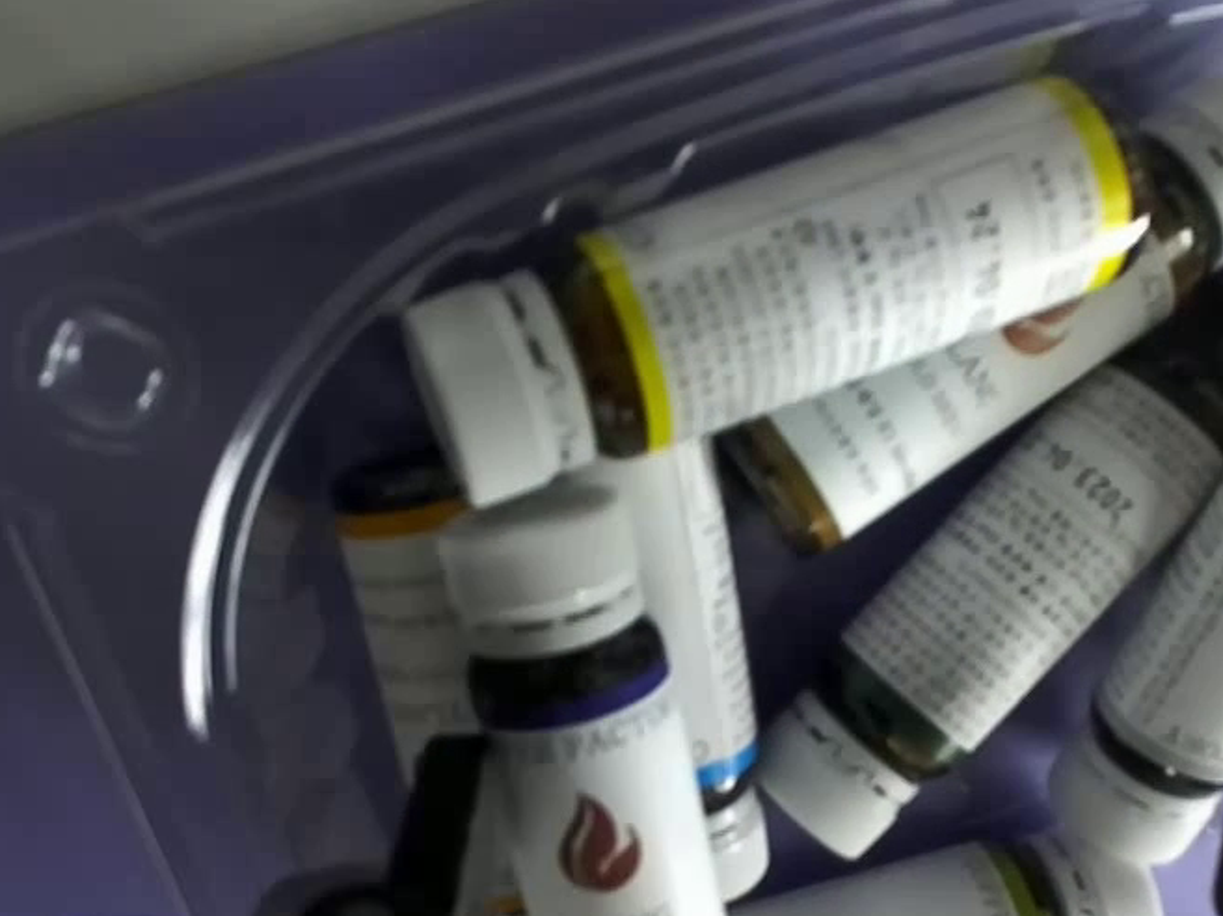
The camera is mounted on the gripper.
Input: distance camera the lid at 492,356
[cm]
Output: About 13.2cm.
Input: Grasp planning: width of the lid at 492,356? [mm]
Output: About 15mm.
